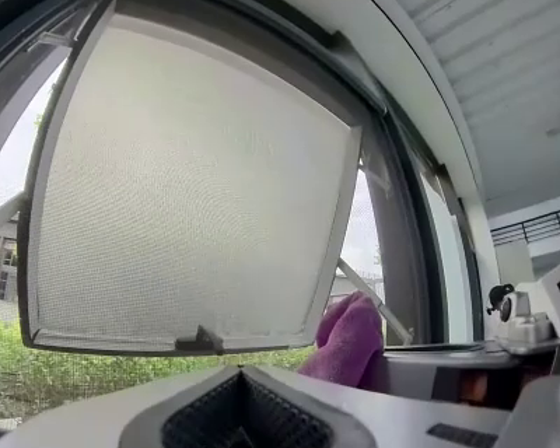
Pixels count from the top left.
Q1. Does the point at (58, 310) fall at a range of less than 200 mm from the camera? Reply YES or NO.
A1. NO

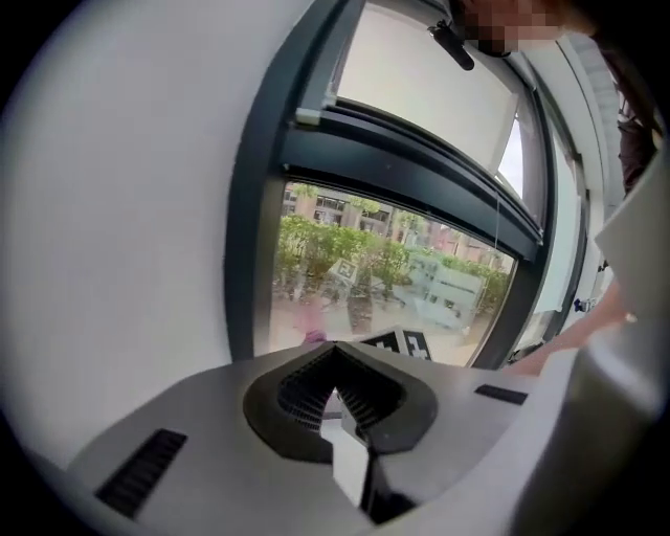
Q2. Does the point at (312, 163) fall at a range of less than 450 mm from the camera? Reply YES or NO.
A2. YES

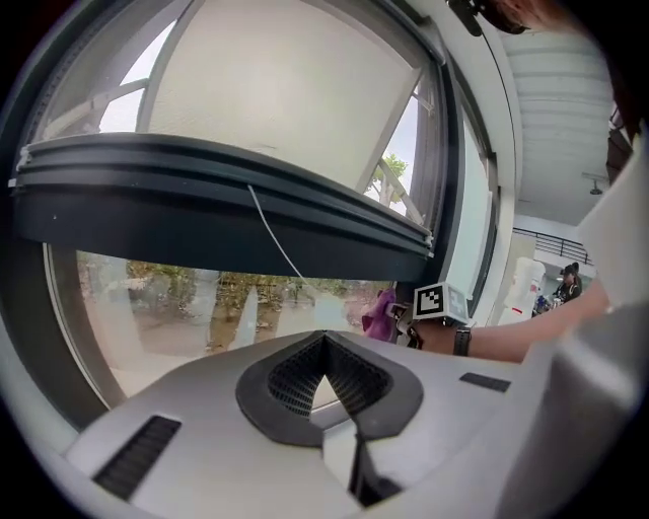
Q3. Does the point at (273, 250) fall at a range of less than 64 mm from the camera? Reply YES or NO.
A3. NO

